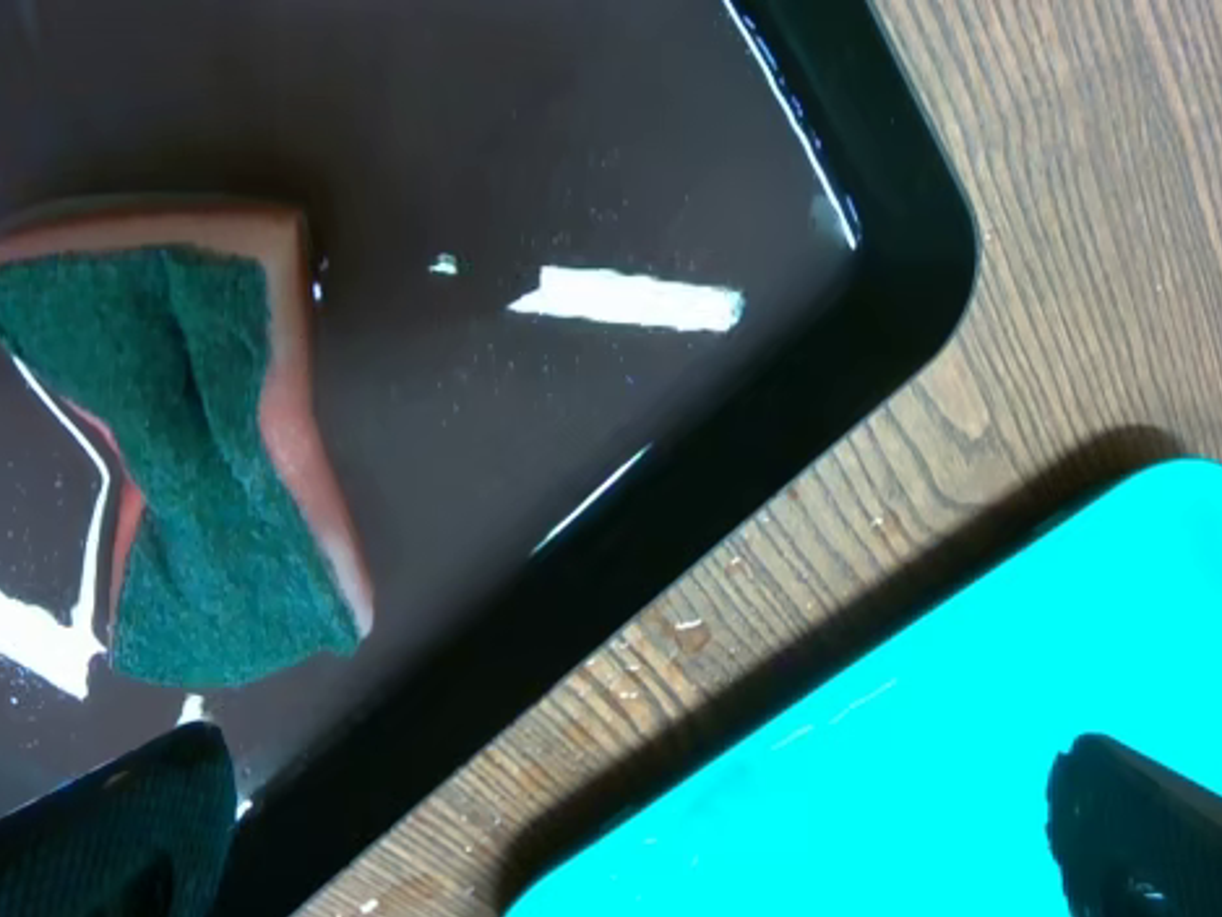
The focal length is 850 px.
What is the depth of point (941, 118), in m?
0.21
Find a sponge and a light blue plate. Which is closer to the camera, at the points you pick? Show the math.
Sponge: at (147, 303), depth ≈ 14.1 cm
Light blue plate: at (858, 829), depth ≈ 31.5 cm
Compare the depths: 14.1 < 31.5
Closer to the camera: sponge
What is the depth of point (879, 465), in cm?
25.1
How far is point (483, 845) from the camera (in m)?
0.26
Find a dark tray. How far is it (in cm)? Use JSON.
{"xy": [527, 134], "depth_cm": 17.7}
